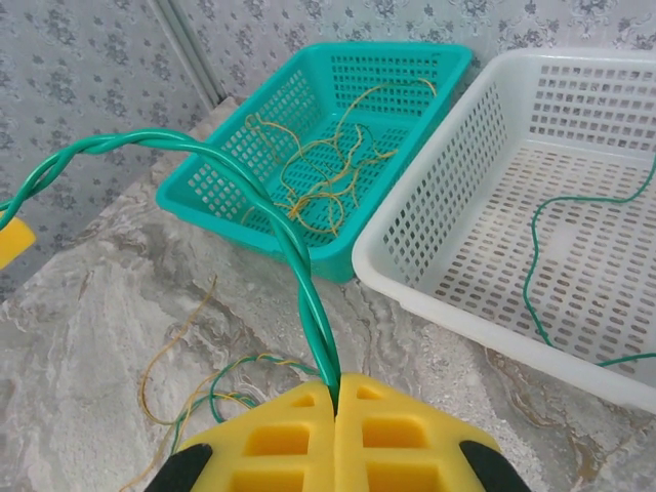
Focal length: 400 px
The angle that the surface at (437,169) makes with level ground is 77 deg.
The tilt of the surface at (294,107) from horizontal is 80 deg.
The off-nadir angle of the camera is 42 deg.
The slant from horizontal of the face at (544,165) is 1 deg.
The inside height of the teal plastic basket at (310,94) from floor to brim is 3.9 inches.
